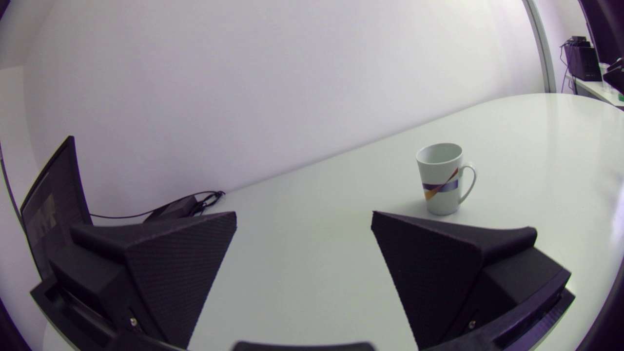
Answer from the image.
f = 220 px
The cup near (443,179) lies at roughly 27.7 cm from the camera.
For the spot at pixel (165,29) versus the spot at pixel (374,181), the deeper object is the spot at pixel (165,29).
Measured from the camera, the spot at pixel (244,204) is 67.4 cm away.
